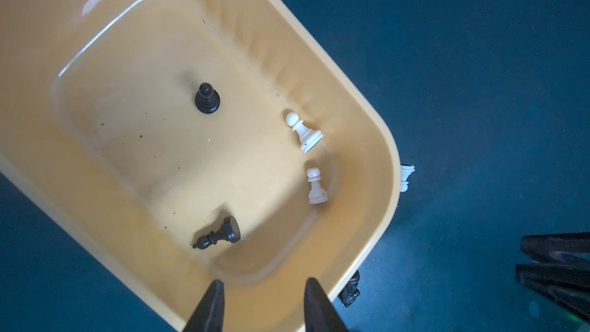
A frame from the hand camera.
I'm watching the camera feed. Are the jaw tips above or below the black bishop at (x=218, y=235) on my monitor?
below
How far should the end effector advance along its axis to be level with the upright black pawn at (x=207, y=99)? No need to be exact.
11 centimeters
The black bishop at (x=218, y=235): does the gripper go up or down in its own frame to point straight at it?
down
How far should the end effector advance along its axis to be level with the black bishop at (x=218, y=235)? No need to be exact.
7 centimeters
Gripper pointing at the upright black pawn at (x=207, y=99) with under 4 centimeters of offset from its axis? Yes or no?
no
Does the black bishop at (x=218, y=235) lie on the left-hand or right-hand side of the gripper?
left
